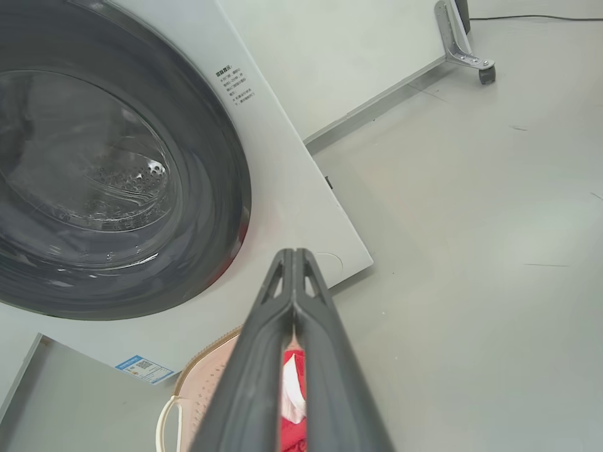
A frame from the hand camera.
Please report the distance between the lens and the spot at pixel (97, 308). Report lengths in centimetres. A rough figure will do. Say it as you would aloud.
fifty centimetres
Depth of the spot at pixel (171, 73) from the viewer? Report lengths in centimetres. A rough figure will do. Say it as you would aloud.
thirty-five centimetres
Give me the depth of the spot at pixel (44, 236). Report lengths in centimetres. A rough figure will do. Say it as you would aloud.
forty-eight centimetres
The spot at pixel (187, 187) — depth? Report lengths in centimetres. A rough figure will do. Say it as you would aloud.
forty-five centimetres
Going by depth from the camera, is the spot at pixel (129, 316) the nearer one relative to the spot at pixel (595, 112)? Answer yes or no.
yes
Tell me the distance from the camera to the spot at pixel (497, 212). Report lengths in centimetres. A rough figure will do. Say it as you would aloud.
fifty-eight centimetres
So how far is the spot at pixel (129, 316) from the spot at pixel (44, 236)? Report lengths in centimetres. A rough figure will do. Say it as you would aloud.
eighteen centimetres
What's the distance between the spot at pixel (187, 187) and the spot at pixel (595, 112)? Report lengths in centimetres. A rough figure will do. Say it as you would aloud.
eighty-one centimetres
